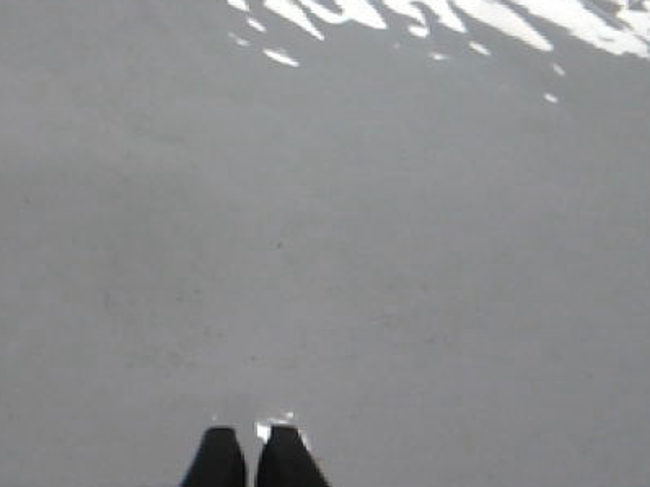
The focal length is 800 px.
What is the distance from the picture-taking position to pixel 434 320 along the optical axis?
0.497 ft

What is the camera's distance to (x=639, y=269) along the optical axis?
0.526 feet

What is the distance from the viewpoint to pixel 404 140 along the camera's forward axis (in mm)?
154

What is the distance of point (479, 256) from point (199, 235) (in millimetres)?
53

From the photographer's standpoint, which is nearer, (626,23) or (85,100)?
(85,100)

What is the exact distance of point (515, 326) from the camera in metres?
0.154

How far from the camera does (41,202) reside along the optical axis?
0.458 feet

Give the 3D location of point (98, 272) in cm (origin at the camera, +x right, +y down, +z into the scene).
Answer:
(-4.0, 0.5, 14.0)

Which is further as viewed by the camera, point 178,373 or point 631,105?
point 631,105

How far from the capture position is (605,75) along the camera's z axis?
163 millimetres

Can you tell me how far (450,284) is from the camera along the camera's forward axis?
0.501 feet

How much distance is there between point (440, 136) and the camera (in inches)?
6.11

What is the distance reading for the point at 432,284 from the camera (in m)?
0.152

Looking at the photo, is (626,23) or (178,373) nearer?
(178,373)

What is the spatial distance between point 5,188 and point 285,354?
58 mm

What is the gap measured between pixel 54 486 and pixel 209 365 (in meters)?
0.034

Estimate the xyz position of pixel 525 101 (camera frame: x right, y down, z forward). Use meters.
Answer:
(0.038, -0.027, 0.159)

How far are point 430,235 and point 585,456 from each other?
0.050m

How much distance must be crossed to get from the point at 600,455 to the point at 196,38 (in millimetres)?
108

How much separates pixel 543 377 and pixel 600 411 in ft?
0.041

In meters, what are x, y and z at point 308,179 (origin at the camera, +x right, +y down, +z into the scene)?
(-0.003, -0.012, 0.149)
